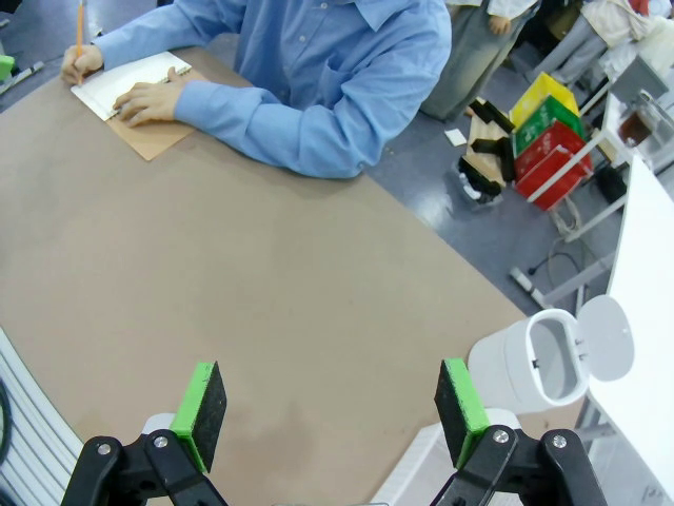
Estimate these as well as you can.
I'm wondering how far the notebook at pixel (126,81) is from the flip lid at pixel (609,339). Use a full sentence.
The Euclidean distance from the flip lid at pixel (609,339) to the notebook at pixel (126,81) measures 35.3 in.
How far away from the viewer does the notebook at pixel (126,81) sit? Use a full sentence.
The z-distance from the camera to the notebook at pixel (126,81) is 23.4 in.
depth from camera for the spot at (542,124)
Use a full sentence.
The z-distance from the camera to the spot at (542,124) is 82.6 in.
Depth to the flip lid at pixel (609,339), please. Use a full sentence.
Seen from the camera, the flip lid at pixel (609,339) lies at a depth of 16.0 in.
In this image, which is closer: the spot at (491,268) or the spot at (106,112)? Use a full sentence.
When the spot at (491,268) and the spot at (106,112) are compared by distance to the camera, the closer is the spot at (106,112).
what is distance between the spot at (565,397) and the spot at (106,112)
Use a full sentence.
The distance from the spot at (565,397) to the spot at (106,112) is 33.5 in.
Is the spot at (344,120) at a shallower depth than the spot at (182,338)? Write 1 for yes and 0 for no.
0
